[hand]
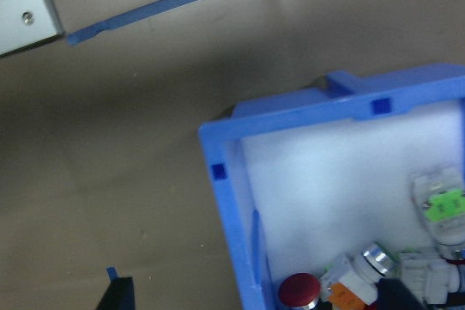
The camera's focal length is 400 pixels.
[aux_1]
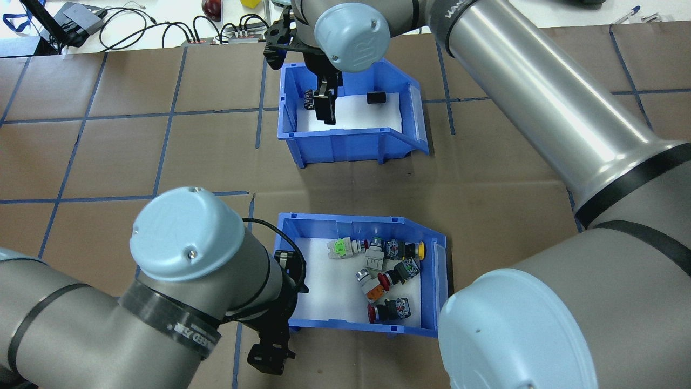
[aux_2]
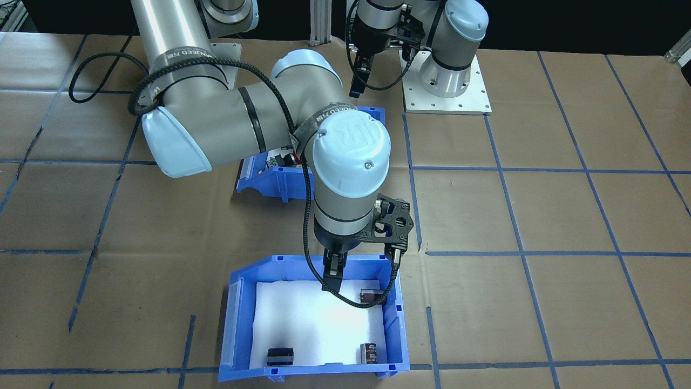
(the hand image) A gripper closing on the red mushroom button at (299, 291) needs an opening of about 39 mm.
